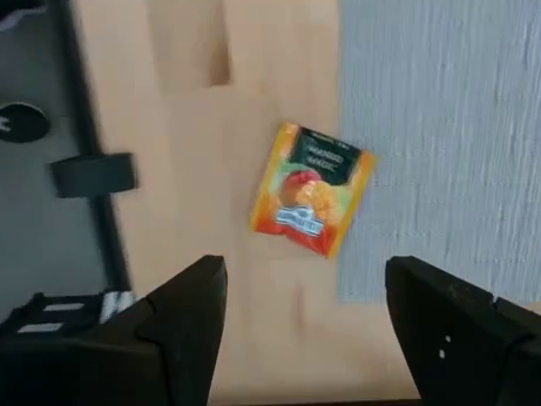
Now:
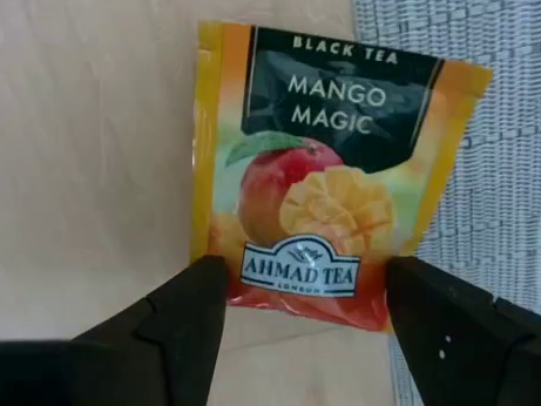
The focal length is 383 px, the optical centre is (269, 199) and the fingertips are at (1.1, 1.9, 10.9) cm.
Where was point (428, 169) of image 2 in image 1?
[354, 190]
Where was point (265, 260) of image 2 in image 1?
[287, 213]
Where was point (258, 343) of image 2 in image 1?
[276, 258]
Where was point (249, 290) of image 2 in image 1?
[278, 225]
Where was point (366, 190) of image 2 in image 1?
[329, 191]
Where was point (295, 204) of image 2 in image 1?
[302, 192]
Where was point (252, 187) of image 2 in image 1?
[287, 183]
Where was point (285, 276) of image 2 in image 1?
[294, 220]
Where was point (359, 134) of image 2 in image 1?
[331, 171]
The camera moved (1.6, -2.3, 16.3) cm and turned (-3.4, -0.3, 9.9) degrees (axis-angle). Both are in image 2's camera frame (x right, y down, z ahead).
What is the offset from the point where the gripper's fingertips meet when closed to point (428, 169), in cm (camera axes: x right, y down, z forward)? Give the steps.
In image 1: (354, 190)
Lens distortion: small
With the camera's turn undone = (354, 190) rotated by (3.4, 0.3, -9.9) degrees = (352, 153)
Disparity in x = 352 − 428 = -76 px
Pixels from centre = 352 − 269 = 83 px
Depth = (focal length × move right − pixels from centre × move ahead) / disparity = (383 × 1.6 − 83 × 16.3) / (-76) = (612.8 − 1352.9) / (-76) = -740.1 / (-76) = 9.7 cm
Right of the camera = (x − centre x) × depth / focal length = (428 − 269) × 9.7 / 383 = 4.0 cm
Down from the camera = (y − centre y) × depth / focal length = (169 − 199) × 9.7 / 383 = -0.8 cm
Offset = (right, down, depth) − fingertips = (4.0, -0.8, 9.7) − (1.1, 1.9, 10.9) = (2.9, -2.7, -1.2) cm
Between the fingers? no
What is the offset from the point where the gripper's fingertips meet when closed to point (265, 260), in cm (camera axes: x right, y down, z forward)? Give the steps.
In image 1: (287, 213)
Lens distortion: small
With the camera's turn undone = (287, 213) rotated by (3.4, 0.3, -9.9) degrees = (289, 187)
Disparity in y = 187 − 260 = -73 px
Pixels from centre = 187 − 199 = -12 px
Depth = (focal length × move down − pixels from centre × move ahead) / disparity = (383 × (-2.3) − (-12) × 16.3) / (-73) = (-880.9 − (-195.6)) / (-73) = -685.3 / (-73) = 9.4 cm
Right of the camera = (x − centre x) × depth / focal length = (265 − 269) × 9.4 / 383 = -0.1 cm
Down from the camera = (y − centre y) × depth / focal length = (260 − 199) × 9.4 / 383 = 1.5 cm
Offset = (right, down, depth) − fingertips = (-0.1, 1.5, 9.4) − (1.1, 1.9, 10.9) = (-1.2, -0.4, -1.5) cm
Between the fingers? yes
